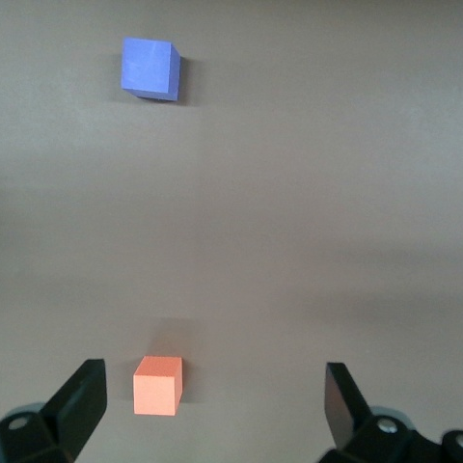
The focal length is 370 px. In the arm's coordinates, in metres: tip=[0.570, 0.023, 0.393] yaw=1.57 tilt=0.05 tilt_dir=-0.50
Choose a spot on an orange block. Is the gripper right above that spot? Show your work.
Orange block: at (158, 376)
Going straight down, the gripper lands at: (239, 230)
Offset right in the picture ≈ -0.121 m
Offset up in the picture ≈ -0.208 m
Picture right, in the arm's axes = (cos(yaw), sin(yaw)) = (cos(1.57), sin(1.57)) = (0.001, 1.000)
Picture up, in the arm's axes = (-sin(yaw), cos(yaw)) = (-1.000, 0.001)
Move = offset right × picture right + offset up × picture up = -0.121 × (0.001, 1.000) + (-0.208) × (-1.000, 0.001) = (0.208, -0.121) m
New position = tip + move = (0.570, 0.023) + (0.208, -0.121) = (0.778, -0.098) m
Distance to move = √(0.208² + (-0.121)²) = 0.241 m
Lined up (within 0.02 m)? 0.241 ≥ 0.02, so no
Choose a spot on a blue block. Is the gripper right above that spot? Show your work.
Blue block: at (149, 62)
Going straight down, the gripper lands at: (239, 230)
Offset right in the picture ≈ -0.106 m
Offset up in the picture ≈ 0.222 m
Picture right, in the arm's axes = (cos(yaw), sin(yaw)) = (cos(1.57), sin(1.57)) = (0.001, 1.000)
Picture up, in the arm's axes = (-sin(yaw), cos(yaw)) = (-1.000, 0.001)
Move = offset right × picture right + offset up × picture up = -0.106 × (0.001, 1.000) + 0.222 × (-1.000, 0.001) = (-0.222, -0.106) m
New position = tip + move = (0.570, 0.023) + (-0.222, -0.106) = (0.348, -0.083) m
Distance to move = √((-0.222)² + (-0.106)²) = 0.246 m
Lined up (within 0.02 m)? 0.246 ≥ 0.02, so no
